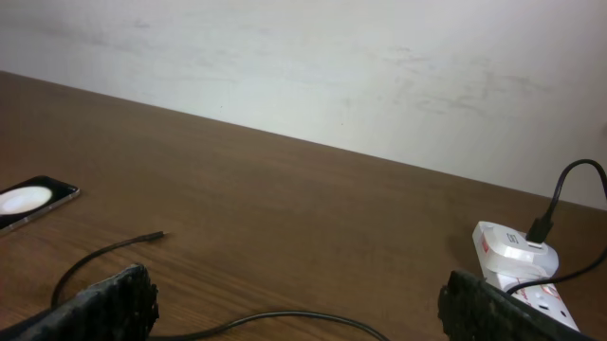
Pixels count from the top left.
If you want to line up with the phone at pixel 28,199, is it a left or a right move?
With the gripper as reference, the phone at pixel 28,199 sits to the left.
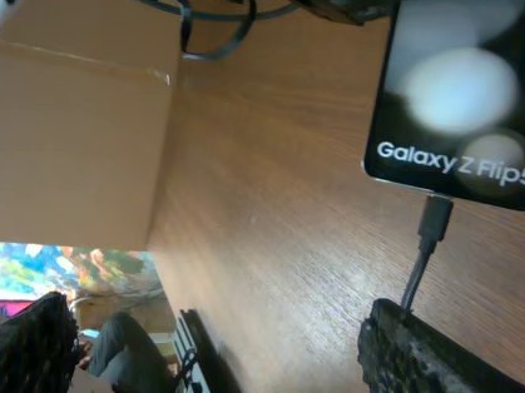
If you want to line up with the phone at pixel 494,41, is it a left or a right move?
With the gripper as reference, the phone at pixel 494,41 sits to the right.
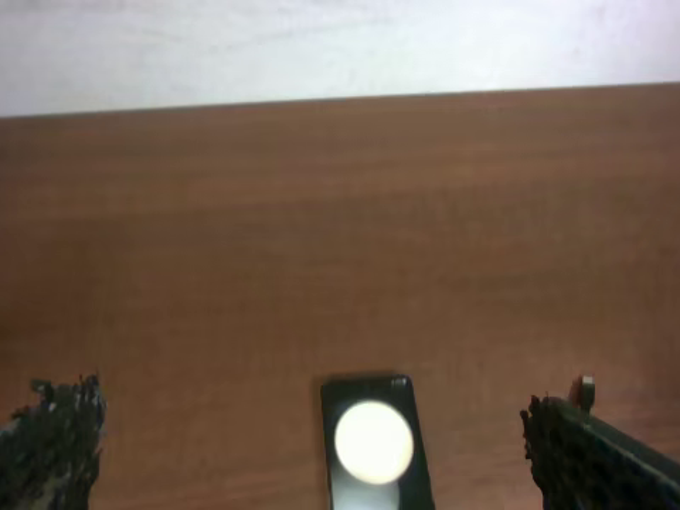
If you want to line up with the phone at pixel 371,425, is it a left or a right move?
With the gripper as reference, the phone at pixel 371,425 sits to the right.
